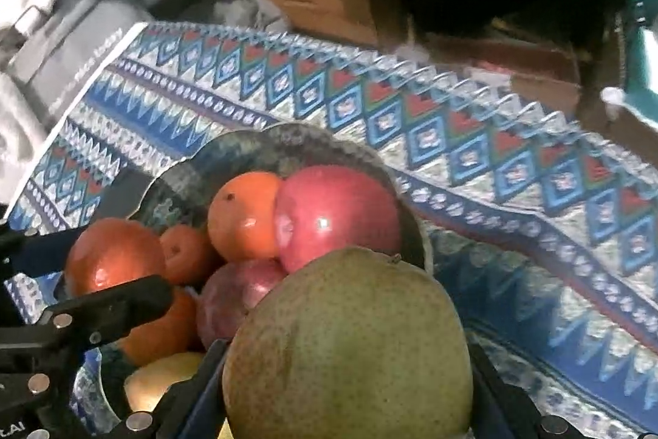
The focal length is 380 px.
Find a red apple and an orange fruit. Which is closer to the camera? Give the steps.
Red apple: at (329, 207), depth ≈ 18.8 cm
Orange fruit: at (241, 209), depth ≈ 22.6 cm
Depths: 18.8 < 22.6
Closer: red apple
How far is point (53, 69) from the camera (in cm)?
35.7
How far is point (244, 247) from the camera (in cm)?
22.7
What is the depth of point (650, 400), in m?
0.170
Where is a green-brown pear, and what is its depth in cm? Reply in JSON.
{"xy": [349, 376], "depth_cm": 7.5}
